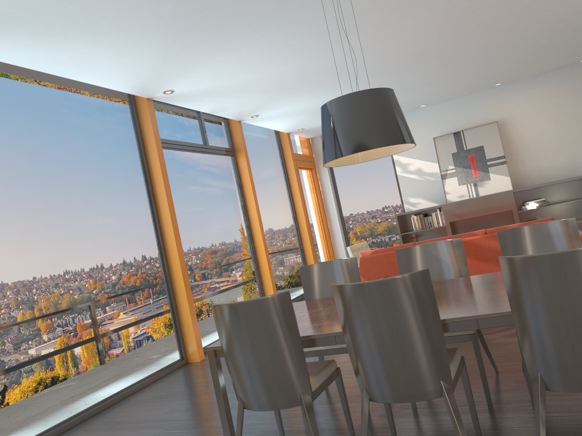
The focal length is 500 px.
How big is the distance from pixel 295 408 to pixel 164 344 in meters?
2.47

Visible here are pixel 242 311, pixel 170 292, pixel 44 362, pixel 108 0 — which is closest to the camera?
pixel 242 311

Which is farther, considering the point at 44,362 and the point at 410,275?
the point at 44,362

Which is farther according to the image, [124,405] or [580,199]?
[580,199]

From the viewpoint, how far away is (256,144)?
349 inches

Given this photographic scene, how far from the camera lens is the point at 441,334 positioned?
7.42 feet

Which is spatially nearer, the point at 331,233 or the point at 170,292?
the point at 170,292

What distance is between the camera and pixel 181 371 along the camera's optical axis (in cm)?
553

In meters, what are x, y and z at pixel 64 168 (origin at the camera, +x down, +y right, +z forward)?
(-0.44, -2.18, 4.85)

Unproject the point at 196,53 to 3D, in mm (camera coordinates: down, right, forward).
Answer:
(-1564, -924, 4922)

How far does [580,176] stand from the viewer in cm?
854

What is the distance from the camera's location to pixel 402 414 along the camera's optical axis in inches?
123

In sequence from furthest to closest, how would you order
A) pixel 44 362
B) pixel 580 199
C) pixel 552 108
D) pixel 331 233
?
pixel 331 233 → pixel 552 108 → pixel 580 199 → pixel 44 362

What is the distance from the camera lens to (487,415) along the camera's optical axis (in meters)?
2.86

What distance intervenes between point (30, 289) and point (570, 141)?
9.00 meters

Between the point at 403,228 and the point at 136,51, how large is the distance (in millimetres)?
6910

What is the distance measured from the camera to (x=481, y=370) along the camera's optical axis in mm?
3014

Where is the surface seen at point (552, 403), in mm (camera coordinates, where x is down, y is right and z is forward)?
(1072, 1469, 2836)

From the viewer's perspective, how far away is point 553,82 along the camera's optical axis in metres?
9.23

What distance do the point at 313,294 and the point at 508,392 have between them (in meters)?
1.51

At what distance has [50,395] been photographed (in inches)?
166

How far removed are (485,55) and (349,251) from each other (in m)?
3.50

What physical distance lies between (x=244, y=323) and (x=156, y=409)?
7.66ft
